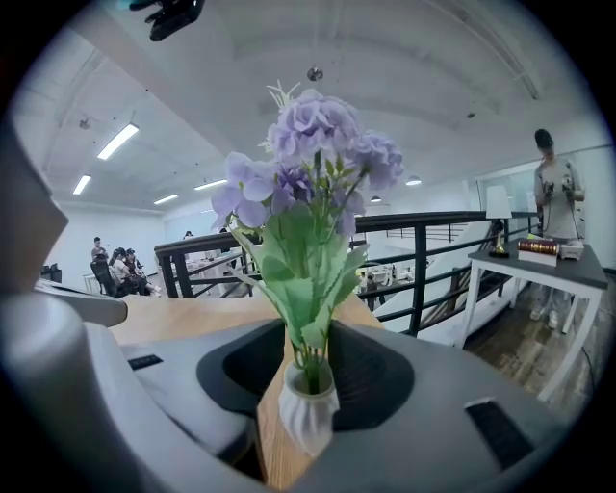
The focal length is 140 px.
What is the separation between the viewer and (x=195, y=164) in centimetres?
333.3

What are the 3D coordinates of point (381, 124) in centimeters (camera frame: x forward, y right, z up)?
(279.8, 187.8, 306.1)

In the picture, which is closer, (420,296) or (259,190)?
(259,190)

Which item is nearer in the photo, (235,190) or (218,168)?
(235,190)

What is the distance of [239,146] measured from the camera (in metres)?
1.625

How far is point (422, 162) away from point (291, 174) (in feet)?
21.316

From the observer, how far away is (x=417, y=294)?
722 mm

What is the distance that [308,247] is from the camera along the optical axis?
0.341ft

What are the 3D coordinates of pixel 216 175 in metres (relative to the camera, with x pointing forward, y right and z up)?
(4.038, -2.989, 2.299)

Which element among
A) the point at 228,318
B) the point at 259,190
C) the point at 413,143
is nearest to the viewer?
the point at 259,190

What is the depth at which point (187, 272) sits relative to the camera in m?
0.705

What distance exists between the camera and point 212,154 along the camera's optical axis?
3.179 meters

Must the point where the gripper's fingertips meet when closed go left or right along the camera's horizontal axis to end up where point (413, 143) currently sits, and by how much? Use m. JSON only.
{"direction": "right", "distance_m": 3.394}

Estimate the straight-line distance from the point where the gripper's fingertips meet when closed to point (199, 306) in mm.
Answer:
543

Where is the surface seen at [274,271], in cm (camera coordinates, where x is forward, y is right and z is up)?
(10.5, -2.4, -1.9)

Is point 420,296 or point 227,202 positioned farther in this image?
point 420,296

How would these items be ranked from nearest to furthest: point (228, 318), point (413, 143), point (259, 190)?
point (259, 190), point (228, 318), point (413, 143)

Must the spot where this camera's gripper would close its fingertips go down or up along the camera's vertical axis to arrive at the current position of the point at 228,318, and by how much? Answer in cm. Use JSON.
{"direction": "down", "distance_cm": 16.2}

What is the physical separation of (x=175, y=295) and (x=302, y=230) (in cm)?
109.5

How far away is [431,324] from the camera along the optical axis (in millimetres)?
753

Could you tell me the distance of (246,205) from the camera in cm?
9.9

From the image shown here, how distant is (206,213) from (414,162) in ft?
26.438

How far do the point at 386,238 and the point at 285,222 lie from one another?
6.830 m

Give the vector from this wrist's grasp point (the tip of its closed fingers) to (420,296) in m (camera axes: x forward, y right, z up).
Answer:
(0.613, 0.686, -0.250)

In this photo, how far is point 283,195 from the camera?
3.81 inches

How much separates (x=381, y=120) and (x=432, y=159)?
2.764m

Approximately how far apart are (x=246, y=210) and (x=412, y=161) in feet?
21.874
